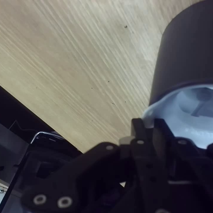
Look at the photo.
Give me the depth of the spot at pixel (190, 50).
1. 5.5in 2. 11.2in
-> 1
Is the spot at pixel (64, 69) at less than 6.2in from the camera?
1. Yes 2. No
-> 2
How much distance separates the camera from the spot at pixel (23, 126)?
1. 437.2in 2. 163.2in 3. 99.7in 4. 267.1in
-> 3
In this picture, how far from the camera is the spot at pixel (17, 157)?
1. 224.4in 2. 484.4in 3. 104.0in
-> 3
